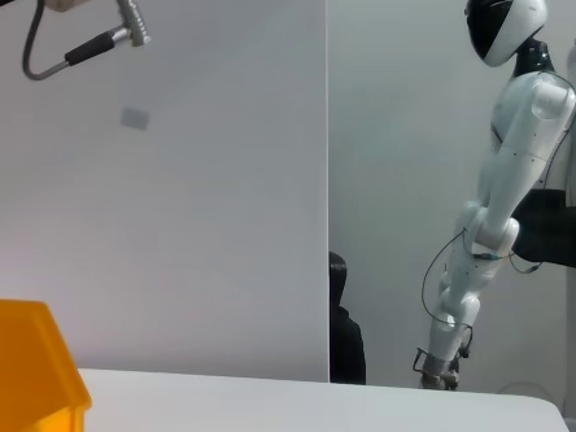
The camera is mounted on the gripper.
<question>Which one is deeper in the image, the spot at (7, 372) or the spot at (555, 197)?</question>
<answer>The spot at (555, 197)</answer>
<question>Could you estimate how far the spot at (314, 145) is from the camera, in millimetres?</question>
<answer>About 804 mm</answer>
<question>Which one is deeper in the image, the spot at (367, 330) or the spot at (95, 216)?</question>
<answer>The spot at (367, 330)</answer>
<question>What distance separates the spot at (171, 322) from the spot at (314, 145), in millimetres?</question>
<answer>About 237 mm</answer>
